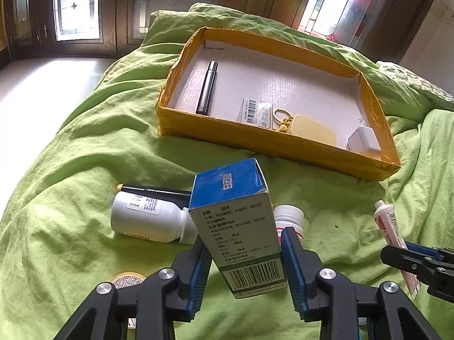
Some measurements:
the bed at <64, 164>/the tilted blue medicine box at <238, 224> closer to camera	the tilted blue medicine box
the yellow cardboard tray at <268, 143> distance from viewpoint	221 mm
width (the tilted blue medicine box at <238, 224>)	32 mm
